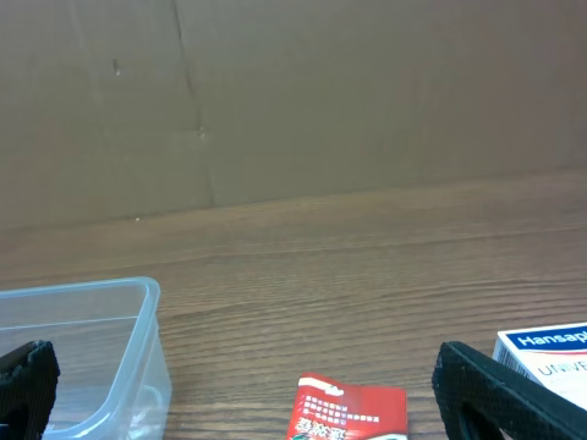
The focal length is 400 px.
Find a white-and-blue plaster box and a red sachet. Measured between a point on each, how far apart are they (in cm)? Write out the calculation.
White-and-blue plaster box: pixel (574, 366), depth ~ 24.6 cm
Red sachet: pixel (349, 413), depth ~ 25.0 cm
Offset in the image plane ~ 14.4 cm
Depth offset = 25.0 - 24.6 = 0.4 cm
Straight-line distance = sqrt(offset in the image plane**2 + depth offset**2) = sqrt(14.4**2 + 0.4**2) = 14.4 cm
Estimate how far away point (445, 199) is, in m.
0.549
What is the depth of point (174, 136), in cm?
59.6
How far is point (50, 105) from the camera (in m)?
0.586
